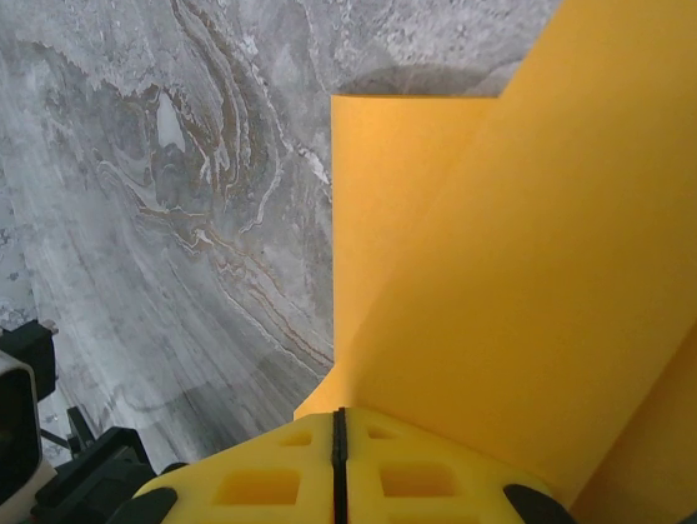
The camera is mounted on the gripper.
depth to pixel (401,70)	3.0 inches
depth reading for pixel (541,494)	2.5 inches
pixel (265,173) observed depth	4.5 inches
